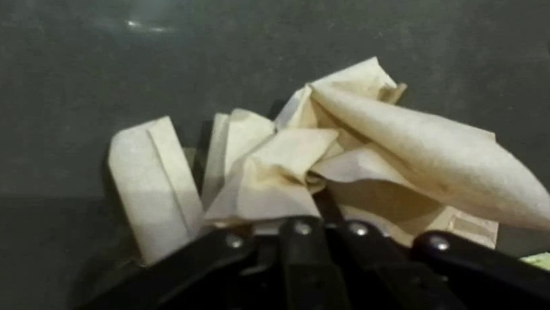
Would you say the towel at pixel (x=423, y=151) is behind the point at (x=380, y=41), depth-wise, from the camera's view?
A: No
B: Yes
A
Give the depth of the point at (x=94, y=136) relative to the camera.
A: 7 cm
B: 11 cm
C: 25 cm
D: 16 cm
D
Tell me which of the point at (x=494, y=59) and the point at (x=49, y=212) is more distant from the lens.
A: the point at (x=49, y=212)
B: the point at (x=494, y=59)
B
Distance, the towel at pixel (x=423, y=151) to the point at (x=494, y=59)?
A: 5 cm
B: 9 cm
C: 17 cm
B
